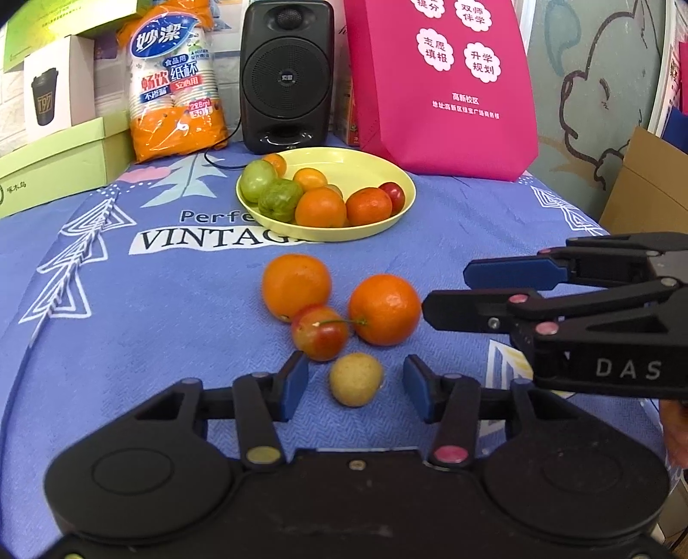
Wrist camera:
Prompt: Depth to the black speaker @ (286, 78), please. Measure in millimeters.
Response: About 352 millimeters.

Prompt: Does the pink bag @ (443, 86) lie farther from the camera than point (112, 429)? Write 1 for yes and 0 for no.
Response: 1

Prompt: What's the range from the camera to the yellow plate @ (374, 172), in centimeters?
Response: About 37.2 centimeters.

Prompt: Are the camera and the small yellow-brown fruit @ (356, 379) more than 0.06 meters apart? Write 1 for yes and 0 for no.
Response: 1

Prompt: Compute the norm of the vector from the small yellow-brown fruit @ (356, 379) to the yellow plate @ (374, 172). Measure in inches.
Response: About 11.5 inches.

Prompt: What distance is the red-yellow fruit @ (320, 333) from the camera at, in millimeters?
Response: About 161 millimeters.

